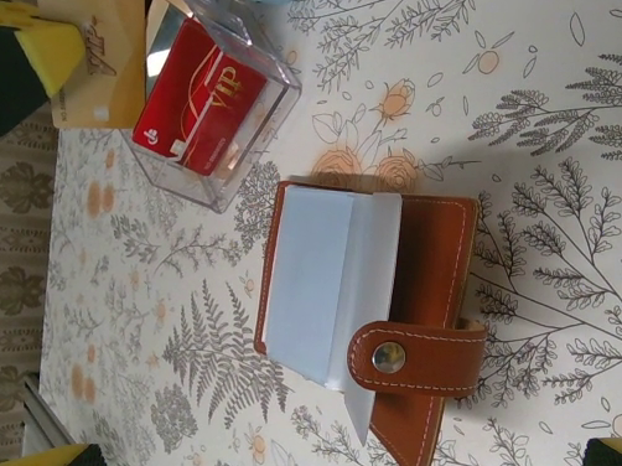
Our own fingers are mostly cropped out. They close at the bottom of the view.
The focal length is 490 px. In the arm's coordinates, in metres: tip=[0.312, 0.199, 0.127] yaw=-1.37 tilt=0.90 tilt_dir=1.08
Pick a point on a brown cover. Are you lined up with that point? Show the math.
Brown cover: pixel (440, 369)
Spot straight below the gripper: (565, 393)
Gap right in the picture ≈ -0.016 m
Gap up in the picture ≈ 0.012 m
Picture right, in the arm's axes = (cos(yaw), sin(yaw)) = (cos(-1.37), sin(-1.37)) = (0.199, -0.980)
Picture up, in the arm's axes = (-sin(yaw), cos(yaw)) = (0.980, 0.199)
Move = gap right × picture right + gap up × picture up = -0.016 × (0.199, -0.980) + 0.012 × (0.980, 0.199) = (0.009, 0.018) m
Goal = tip + move = (0.312, 0.199) + (0.009, 0.018) = (0.321, 0.217) m
Length of the move = √(0.009² + 0.018²) = 0.02012 m
Lined up (within 0.02 m)? 0.02012 ≥ 0.02, so no
